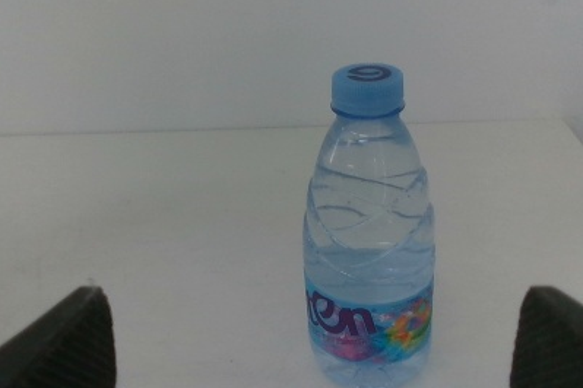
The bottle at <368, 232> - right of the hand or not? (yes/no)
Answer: yes
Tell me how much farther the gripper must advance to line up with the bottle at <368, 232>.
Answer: Approx. 17.0 cm.
